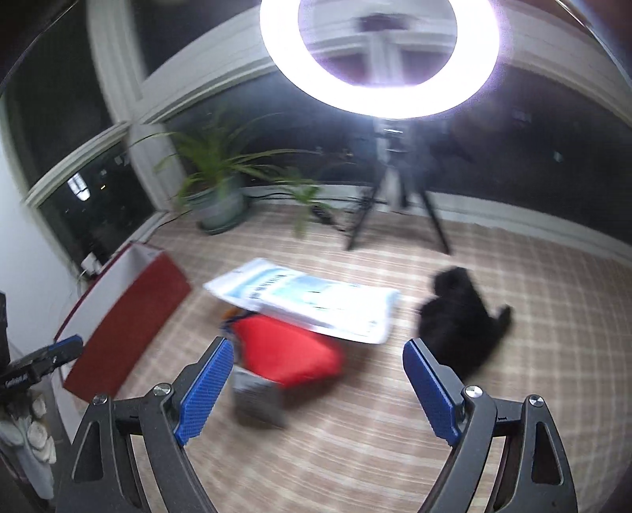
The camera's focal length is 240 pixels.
Prompt: Hey, which is nearer the camera, the spot at (401, 266) or the spot at (239, 435)?
Response: the spot at (239, 435)

Prompt: I'm wondering how far the spot at (479, 176) is from the black tripod @ (403, 191). (in cm)
Response: 16.4 cm

Prompt: Which is further off, the spot at (167, 404) or the black tripod @ (403, 191)?
Response: the black tripod @ (403, 191)

